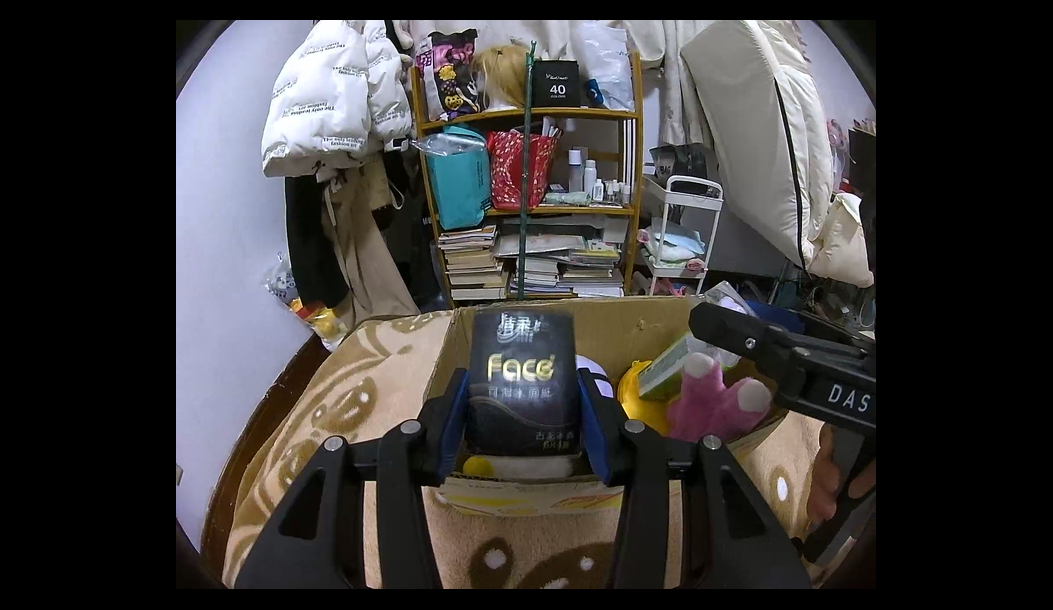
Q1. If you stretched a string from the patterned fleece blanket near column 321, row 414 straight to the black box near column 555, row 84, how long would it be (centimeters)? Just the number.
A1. 93.5

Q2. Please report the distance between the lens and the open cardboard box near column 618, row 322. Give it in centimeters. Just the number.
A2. 23.2

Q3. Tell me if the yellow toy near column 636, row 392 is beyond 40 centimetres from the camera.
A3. no

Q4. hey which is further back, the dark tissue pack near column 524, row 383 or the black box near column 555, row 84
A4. black box

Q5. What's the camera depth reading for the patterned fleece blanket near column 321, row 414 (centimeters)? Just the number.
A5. 26.2

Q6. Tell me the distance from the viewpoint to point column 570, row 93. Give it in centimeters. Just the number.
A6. 61.1

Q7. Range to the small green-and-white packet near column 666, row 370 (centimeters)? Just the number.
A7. 17.4

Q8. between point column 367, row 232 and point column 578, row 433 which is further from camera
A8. point column 367, row 232

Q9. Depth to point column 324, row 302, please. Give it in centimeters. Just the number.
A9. 74.8

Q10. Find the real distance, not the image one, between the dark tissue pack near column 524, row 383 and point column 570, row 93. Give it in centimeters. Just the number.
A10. 84.4

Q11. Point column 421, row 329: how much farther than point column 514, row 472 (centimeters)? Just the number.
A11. 27.0

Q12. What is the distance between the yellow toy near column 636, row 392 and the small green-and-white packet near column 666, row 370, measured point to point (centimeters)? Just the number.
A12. 4.6

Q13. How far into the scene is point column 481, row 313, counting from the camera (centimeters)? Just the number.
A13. 11.8

